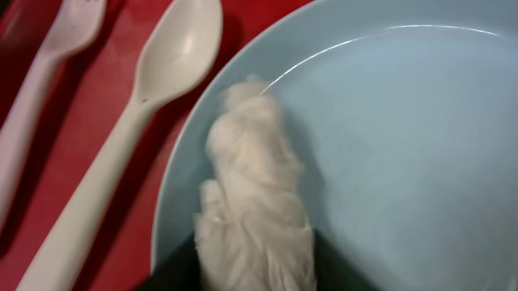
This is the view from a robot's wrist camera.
<question>If the plate at (391, 71) were pushed a little toward the right edge of the frame, would it get farther from the centre? Return JSON.</question>
<answer>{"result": "yes"}</answer>
<question>If the plate at (391, 71) swapped spots with whatever lies at the centre of the frame, would the plate at (391, 71) head right or left? Return JSON.</question>
<answer>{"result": "left"}</answer>
<question>Which side of centre, right or left, is the only one the pale slim utensil at (179, 53) is present in? Return JSON.</question>
<answer>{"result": "left"}</answer>
<question>A vertical line starts at the photo's centre and slides sideways. To cross the pale slim utensil at (179, 53) before reaching a side edge, which way should it slide, right or left? Return JSON.</question>
<answer>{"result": "left"}</answer>
